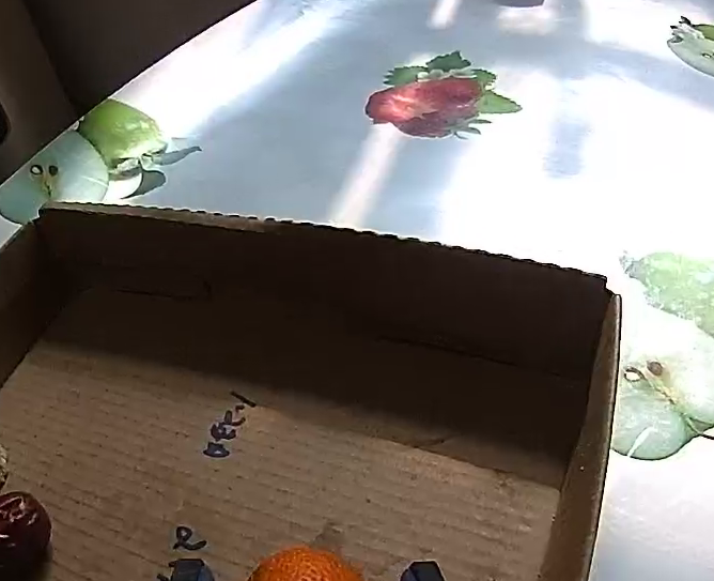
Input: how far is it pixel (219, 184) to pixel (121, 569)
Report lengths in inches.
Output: Roughly 7.0 inches.
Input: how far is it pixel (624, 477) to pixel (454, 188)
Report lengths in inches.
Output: Roughly 5.3 inches.
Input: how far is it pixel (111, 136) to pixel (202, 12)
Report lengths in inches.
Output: Roughly 53.9 inches.
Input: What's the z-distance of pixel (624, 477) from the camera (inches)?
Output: Roughly 6.2 inches.
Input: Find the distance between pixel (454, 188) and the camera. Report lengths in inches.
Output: Roughly 10.1 inches.
